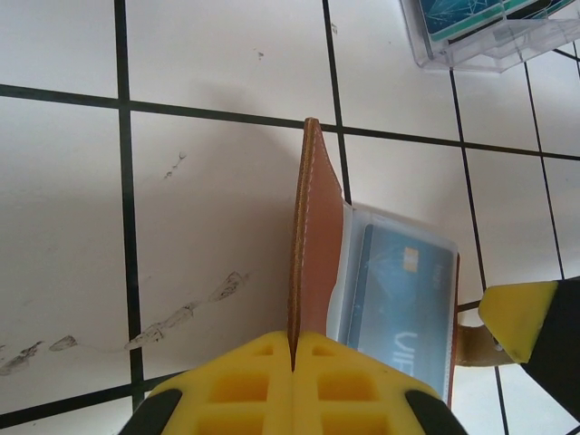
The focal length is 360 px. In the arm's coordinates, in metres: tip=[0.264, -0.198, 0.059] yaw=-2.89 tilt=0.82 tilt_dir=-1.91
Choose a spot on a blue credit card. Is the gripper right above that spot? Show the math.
Blue credit card: at (403, 307)
Spot straight below the gripper: (223, 330)
Gap right in the picture ≈ 0.080 m
Gap up in the picture ≈ 0.008 m
Picture right, in the arm's axes = (cos(yaw), sin(yaw)) = (cos(-2.89), sin(-2.89)) = (-0.969, -0.249)
Picture up, in the arm's axes = (-sin(yaw), cos(yaw)) = (0.249, -0.969)
Move = gap right · picture right + gap up · picture up = 0.080 · (-0.969, -0.249) + 0.008 · (0.249, -0.969) = (-0.076, -0.028) m
Target = tip + move = (0.264, -0.198) + (-0.076, -0.028) = (0.188, -0.226) m
Length of the move = √((-0.076)² + (-0.028)²) = 0.081 m
Lined up (within 0.02 m)? 0.081 ≥ 0.02, so no
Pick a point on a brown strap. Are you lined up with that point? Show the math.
Brown strap: at (476, 351)
Spot straight below the gripper: (223, 330)
Gap right in the picture ≈ 0.131 m
Gap up in the picture ≈ -0.015 m
Picture right, in the arm's axes = (cos(yaw), sin(yaw)) = (cos(-2.89), sin(-2.89)) = (-0.969, -0.249)
Picture up, in the arm's axes = (-sin(yaw), cos(yaw)) = (0.249, -0.969)
Move = gap right · picture right + gap up · picture up = 0.131 · (-0.969, -0.249) + (-0.015) · (0.249, -0.969) = (-0.131, -0.018) m
Target = tip + move = (0.264, -0.198) + (-0.131, -0.018) = (0.133, -0.216) m
Length of the move = √((-0.131)² + (-0.018)²) = 0.132 m
Lined up (within 0.02 m)? 0.132 ≥ 0.02, so no
